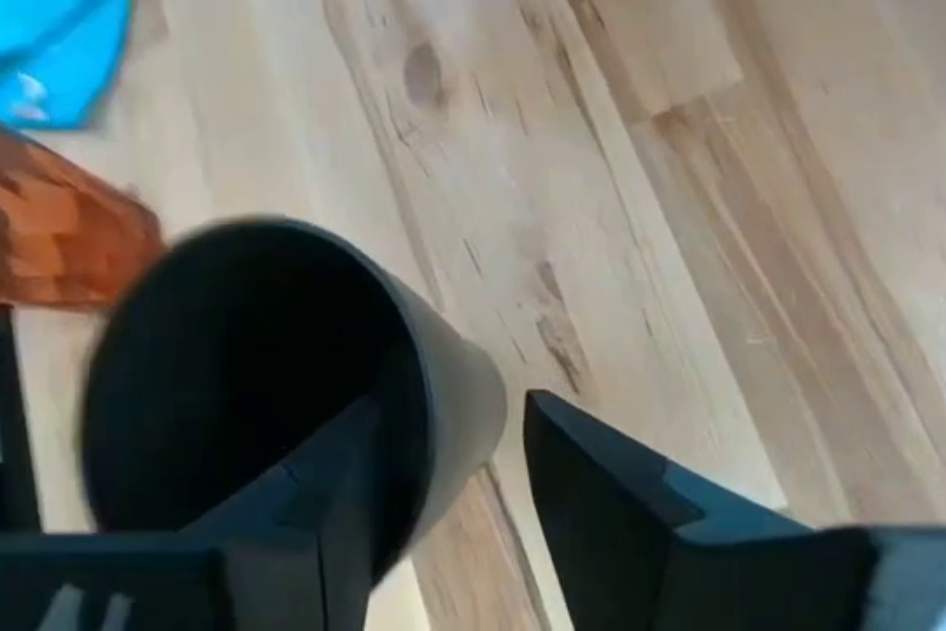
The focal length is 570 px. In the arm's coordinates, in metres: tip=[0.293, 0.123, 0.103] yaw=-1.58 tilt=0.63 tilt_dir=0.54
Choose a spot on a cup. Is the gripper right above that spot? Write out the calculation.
Cup: pixel (258, 404)
Where the gripper would land: (541, 416)
Gap right in the picture ≈ -0.073 m
Gap up in the picture ≈ 0.003 m
Picture right, in the arm's axes = (cos(yaw), sin(yaw)) = (cos(-1.58), sin(-1.58)) = (-0.009, -1.000)
Picture up, in the arm's axes = (-sin(yaw), cos(yaw)) = (1.000, -0.009)
Move = gap right × picture right + gap up × picture up = -0.073 × (-0.009, -1.000) + 0.003 × (1.000, -0.009) = (0.004, 0.073) m
New position = tip + move = (0.293, 0.123) + (0.004, 0.073) = (0.297, 0.196) m
Distance to move = √(0.004² + 0.073²) = 0.073 m
Lined up (within 0.02 m)? 0.073 ≥ 0.02, so no
